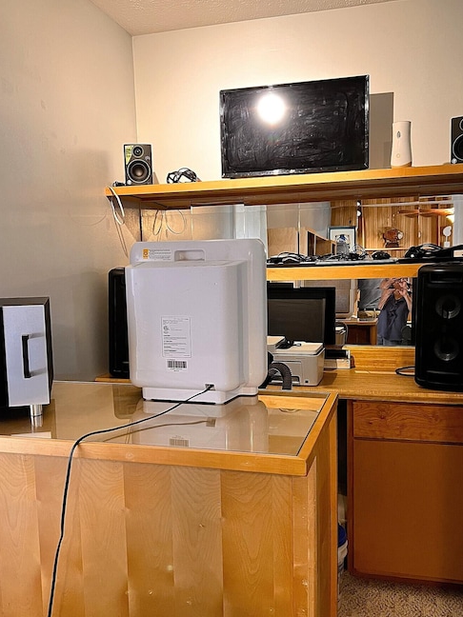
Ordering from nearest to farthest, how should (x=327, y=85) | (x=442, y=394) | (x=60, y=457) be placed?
1. (x=60, y=457)
2. (x=442, y=394)
3. (x=327, y=85)

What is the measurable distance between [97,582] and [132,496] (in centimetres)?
23

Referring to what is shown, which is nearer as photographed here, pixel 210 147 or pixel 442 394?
pixel 442 394

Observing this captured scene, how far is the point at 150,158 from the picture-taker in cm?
302

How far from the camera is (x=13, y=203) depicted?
2229 mm

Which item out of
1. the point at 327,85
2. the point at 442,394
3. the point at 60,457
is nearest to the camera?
the point at 60,457

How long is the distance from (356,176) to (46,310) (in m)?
1.64

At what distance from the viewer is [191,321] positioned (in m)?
1.62

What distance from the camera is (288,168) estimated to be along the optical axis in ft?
9.46

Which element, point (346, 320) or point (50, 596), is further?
point (346, 320)

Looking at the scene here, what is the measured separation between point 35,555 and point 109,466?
311 millimetres

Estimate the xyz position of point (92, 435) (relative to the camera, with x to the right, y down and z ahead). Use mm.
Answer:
(-326, 299, 1408)

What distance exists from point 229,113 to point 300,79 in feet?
1.44

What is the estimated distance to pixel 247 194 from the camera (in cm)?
316

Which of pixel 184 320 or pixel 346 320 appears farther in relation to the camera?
pixel 346 320

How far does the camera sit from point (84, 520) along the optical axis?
1.40m

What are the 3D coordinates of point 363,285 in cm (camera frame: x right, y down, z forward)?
(65, -11, 298)

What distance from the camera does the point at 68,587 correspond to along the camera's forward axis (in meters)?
1.41

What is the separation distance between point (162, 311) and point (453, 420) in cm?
137

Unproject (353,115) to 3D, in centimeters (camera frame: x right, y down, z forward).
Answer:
(56, -87, 280)

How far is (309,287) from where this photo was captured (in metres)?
2.99

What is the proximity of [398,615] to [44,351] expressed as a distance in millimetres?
1732

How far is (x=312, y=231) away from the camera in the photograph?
121 inches
